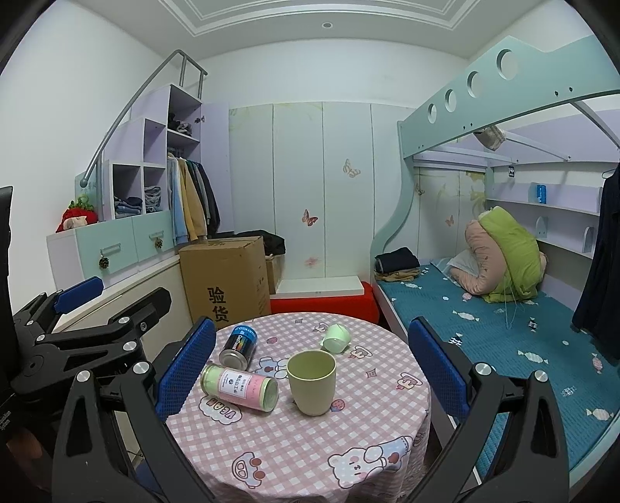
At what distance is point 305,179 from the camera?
182.8cm

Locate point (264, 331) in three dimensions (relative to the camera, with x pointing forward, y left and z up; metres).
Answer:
(0.645, 0.127, -0.224)

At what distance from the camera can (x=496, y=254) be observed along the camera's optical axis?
1.16 meters

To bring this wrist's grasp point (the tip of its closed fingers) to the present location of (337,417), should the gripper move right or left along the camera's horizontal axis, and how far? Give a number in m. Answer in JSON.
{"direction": "right", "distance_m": 0.047}

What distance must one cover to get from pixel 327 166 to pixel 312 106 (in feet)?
1.75

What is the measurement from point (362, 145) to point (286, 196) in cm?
74.6

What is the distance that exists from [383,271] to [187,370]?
67.35 inches

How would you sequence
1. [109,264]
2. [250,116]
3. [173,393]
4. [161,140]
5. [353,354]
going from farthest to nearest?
[250,116] > [161,140] > [109,264] > [353,354] > [173,393]

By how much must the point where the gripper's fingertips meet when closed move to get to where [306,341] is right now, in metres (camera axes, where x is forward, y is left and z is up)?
(0.460, 0.008, -0.194)

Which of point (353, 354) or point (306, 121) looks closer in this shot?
point (353, 354)

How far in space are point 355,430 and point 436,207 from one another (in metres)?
1.94

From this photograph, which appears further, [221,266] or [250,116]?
[250,116]

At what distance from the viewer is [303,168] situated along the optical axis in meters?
1.81

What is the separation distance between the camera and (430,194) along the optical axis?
1.79 metres

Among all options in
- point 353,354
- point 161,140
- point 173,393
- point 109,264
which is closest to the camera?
point 173,393

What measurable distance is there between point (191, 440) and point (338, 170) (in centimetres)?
186.0

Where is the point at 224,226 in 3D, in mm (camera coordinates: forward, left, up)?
(1858, 693, 204)

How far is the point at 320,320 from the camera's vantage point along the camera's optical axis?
68.9 cm

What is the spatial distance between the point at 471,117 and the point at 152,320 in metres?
1.18

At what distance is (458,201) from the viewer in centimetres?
179.1

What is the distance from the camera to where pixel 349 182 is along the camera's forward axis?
1.82 m

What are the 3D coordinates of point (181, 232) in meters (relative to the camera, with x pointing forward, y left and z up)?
(1.346, 0.798, 0.121)

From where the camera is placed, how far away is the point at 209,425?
308mm

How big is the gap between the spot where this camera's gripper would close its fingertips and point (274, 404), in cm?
34.1

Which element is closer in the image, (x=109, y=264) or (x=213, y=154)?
(x=109, y=264)

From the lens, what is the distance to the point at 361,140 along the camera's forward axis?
173.7 centimetres

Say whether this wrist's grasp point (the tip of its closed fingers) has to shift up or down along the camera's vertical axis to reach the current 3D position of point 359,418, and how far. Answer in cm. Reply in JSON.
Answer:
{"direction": "down", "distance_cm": 24.8}
